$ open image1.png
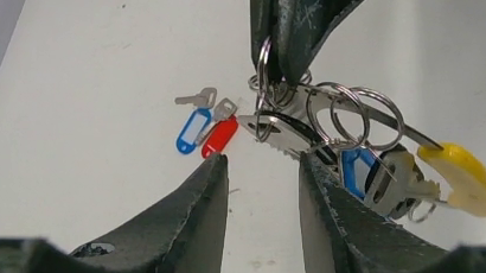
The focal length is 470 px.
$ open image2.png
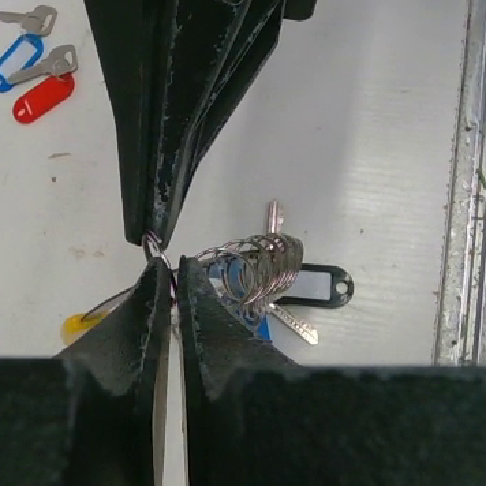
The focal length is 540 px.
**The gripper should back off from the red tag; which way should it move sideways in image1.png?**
right

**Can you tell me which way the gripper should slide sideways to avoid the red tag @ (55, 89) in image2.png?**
right

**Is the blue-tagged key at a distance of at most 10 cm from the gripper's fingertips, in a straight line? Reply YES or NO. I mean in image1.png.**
NO

